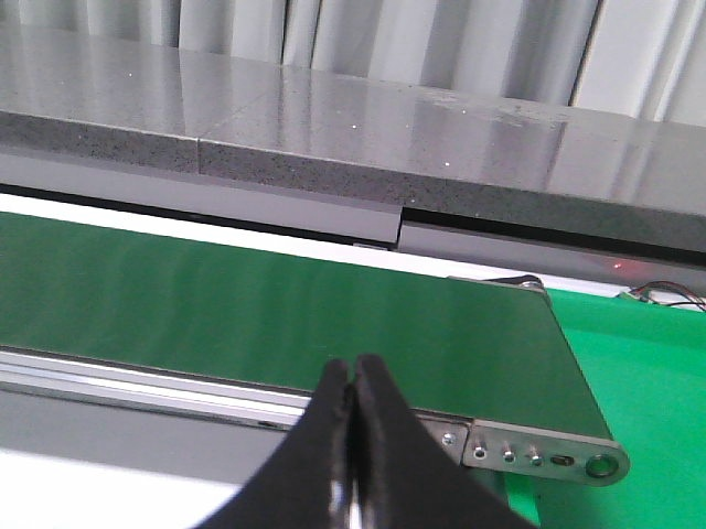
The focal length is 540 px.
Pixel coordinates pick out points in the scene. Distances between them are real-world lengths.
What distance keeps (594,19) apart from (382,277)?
0.91m

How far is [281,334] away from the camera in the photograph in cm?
32.3

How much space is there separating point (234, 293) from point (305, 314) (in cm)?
5.0

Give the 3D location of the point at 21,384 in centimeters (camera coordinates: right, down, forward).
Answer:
(-17.3, 7.0, 29.0)

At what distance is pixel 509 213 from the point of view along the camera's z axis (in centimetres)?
57.2

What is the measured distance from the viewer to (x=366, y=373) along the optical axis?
0.337ft

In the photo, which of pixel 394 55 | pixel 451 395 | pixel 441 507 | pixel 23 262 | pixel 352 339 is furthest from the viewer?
pixel 394 55

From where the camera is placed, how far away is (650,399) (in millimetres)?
424

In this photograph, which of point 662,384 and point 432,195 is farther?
point 432,195

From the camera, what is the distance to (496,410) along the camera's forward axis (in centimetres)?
28.7

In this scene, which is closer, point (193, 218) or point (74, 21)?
point (193, 218)

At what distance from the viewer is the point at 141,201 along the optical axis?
0.61 m

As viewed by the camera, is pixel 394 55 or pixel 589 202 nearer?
pixel 589 202

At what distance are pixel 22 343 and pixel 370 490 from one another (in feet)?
0.89

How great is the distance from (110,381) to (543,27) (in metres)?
1.05

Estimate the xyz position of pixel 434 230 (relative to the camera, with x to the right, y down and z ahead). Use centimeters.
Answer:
(9.4, -2.3, 60.4)

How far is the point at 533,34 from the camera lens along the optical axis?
1058mm

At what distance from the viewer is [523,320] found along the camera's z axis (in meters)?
0.38

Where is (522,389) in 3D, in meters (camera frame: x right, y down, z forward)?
(0.097, 0.077, 0.306)

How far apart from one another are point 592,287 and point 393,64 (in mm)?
684

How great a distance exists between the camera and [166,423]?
0.34 meters

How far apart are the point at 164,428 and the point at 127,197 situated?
344 mm

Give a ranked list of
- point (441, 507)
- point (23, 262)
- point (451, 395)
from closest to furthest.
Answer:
point (441, 507) → point (451, 395) → point (23, 262)
